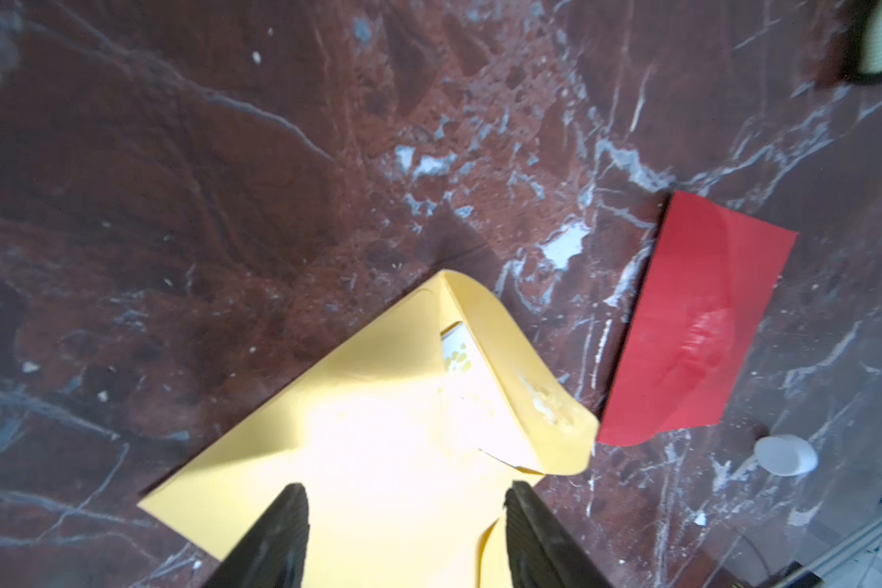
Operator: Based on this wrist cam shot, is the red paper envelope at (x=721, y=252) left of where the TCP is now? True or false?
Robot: false
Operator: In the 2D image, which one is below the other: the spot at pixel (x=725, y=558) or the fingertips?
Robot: the spot at pixel (x=725, y=558)
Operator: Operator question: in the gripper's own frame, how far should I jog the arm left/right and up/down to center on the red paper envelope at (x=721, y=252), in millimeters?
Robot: right: 124, up: 44
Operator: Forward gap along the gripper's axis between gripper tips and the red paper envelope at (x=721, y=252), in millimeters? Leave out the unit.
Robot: 67
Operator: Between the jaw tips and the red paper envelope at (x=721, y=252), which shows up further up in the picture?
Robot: the red paper envelope at (x=721, y=252)
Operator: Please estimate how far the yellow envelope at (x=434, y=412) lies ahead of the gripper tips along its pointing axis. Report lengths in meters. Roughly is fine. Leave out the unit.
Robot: 0.03
